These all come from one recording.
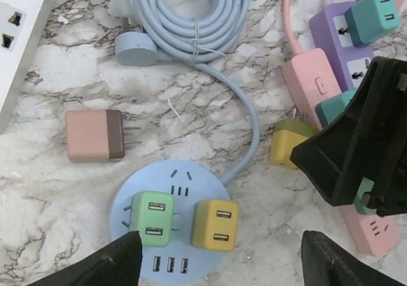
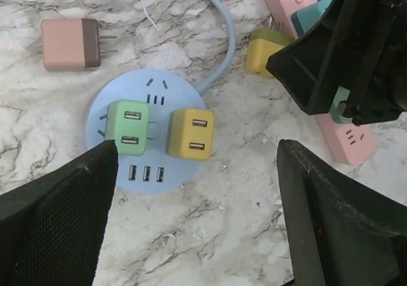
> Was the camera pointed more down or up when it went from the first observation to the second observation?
down
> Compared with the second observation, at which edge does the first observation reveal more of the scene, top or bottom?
top
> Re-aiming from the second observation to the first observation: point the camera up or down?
up
